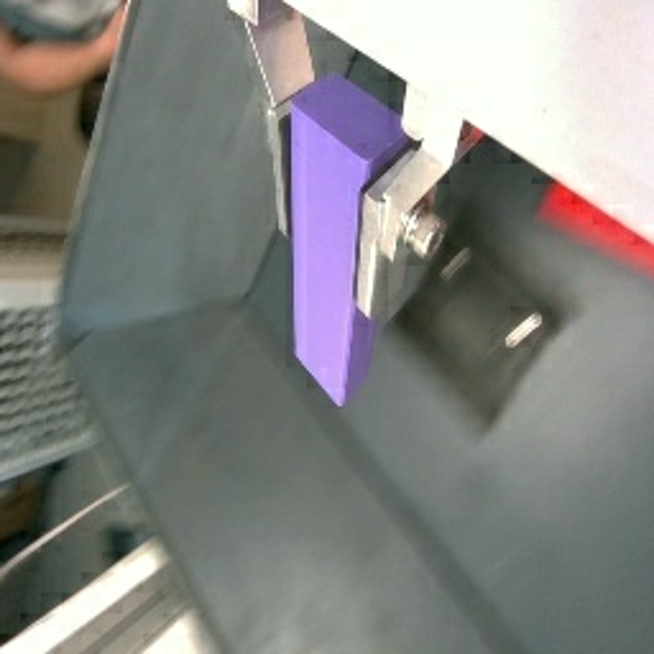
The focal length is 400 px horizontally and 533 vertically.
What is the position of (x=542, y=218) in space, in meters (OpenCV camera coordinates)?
(0.198, -0.072, 0.351)

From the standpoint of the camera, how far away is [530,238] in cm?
35.7

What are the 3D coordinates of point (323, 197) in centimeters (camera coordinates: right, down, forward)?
(0.1, -3.1, 12.8)

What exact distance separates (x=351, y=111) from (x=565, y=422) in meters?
0.334

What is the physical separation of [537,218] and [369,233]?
304 mm

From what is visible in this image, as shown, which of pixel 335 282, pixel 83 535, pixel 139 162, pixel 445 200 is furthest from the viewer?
pixel 83 535

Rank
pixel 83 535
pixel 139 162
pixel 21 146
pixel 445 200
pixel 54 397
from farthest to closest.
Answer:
pixel 21 146, pixel 83 535, pixel 54 397, pixel 139 162, pixel 445 200

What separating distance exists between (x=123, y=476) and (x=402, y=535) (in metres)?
0.317

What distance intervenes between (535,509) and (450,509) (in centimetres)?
7.9

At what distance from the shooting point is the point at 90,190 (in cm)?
45.7

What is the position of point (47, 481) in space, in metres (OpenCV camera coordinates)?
(-1.587, 0.676, 2.301)

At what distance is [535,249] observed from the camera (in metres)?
0.356

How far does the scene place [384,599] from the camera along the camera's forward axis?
40.2 cm

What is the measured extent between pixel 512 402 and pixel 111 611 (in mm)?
434

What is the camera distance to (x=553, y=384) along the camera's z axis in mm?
357

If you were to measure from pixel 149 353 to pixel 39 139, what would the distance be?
2430 millimetres

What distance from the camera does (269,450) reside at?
0.460m

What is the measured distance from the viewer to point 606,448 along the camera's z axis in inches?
13.36

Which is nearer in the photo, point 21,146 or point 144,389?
point 144,389

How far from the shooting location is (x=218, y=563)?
41.7 centimetres

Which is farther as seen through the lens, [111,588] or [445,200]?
[111,588]

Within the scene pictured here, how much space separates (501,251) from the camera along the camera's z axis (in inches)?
14.52

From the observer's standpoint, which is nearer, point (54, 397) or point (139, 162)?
point (139, 162)
